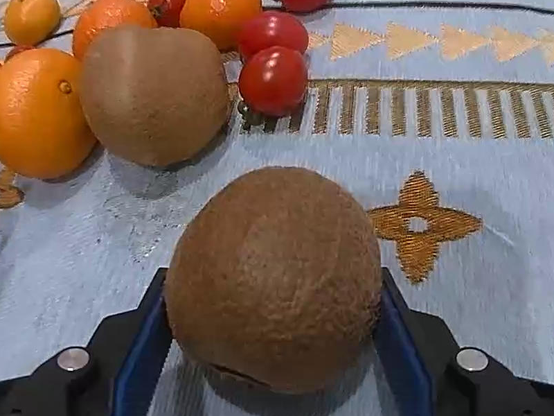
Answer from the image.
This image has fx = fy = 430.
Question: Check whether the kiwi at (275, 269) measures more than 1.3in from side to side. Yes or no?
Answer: yes

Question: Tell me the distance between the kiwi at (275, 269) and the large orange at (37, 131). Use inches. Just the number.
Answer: 4.9

